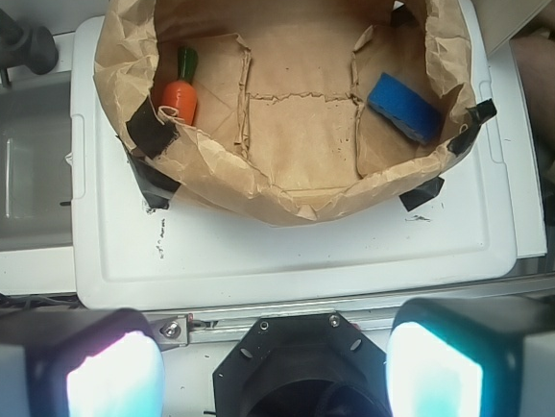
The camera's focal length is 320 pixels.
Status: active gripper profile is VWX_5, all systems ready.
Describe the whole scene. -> An open brown paper bag, held with black tape, sits on a white plastic surface with an orange toy-like carrot and a blue block-shaped object inside. Two brightly glowing gripper fingers and a black fixture show at the bottom edge. A grey container is partly visible on the left.
So how far away from us is the bag seen at (x=287, y=199) in this picture? -> about 6.4 inches
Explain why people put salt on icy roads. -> Salt lowers the freezing point of water, which helps the ice melt.
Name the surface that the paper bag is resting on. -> The paper bag is resting on a white plastic surface that looks like a lid or tray.
What's the distance to the carrot seen at (x=179, y=97) from the camera position? -> about 11.0 inches
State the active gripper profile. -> The active gripper profile is VWX_5.
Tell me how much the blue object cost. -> Can't tell from the photo.
Would pixel (x=158, y=194) be farther from the viewpoint than pixel (x=289, y=28)? (yes/no) -> no
